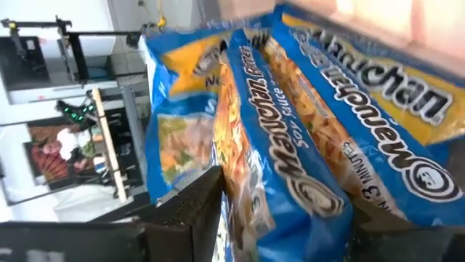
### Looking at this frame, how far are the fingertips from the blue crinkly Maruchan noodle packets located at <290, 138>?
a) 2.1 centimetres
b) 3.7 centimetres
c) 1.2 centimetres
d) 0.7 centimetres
b

